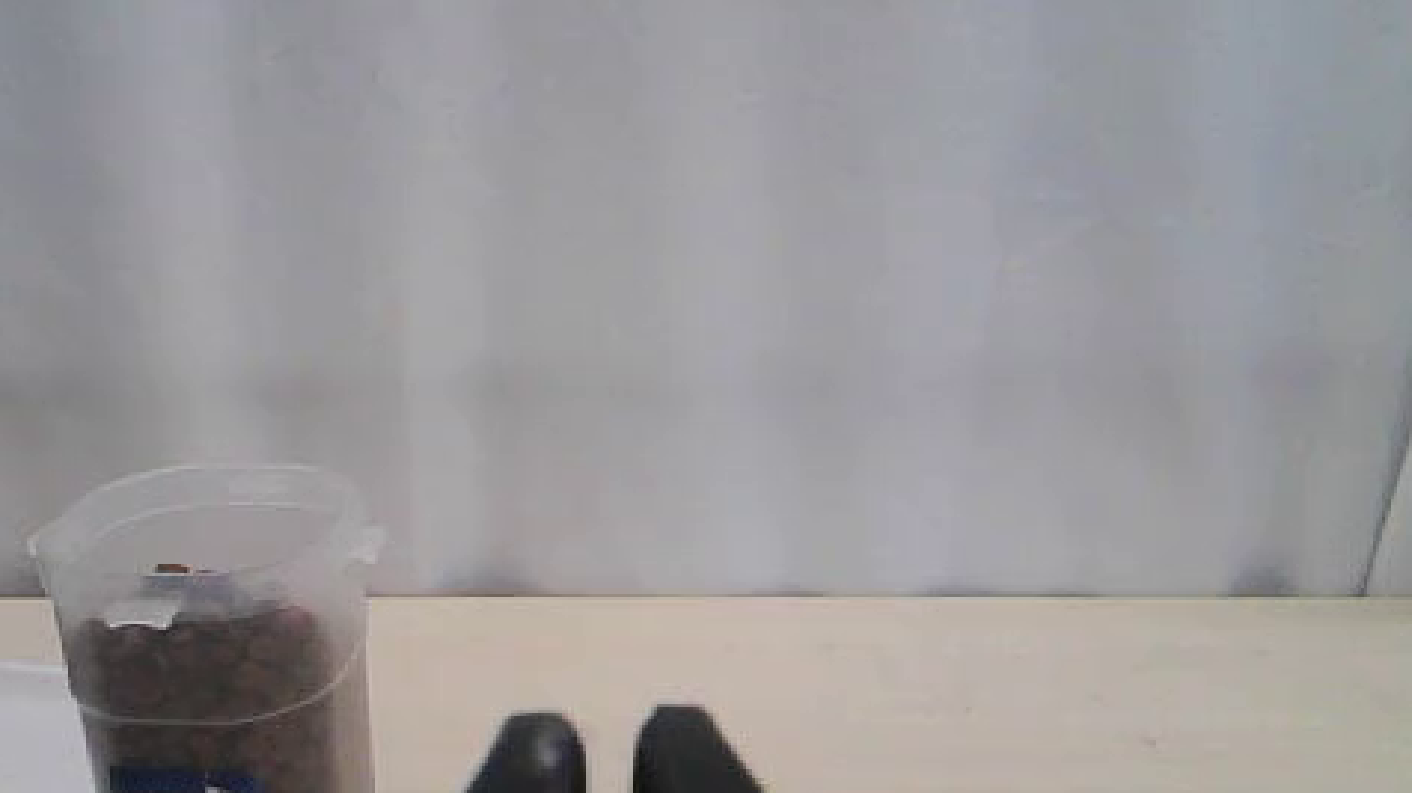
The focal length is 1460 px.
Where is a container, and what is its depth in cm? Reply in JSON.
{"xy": [221, 749], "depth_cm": 36.3}
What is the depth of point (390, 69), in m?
0.644
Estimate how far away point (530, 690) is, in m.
0.656
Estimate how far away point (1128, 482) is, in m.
0.708
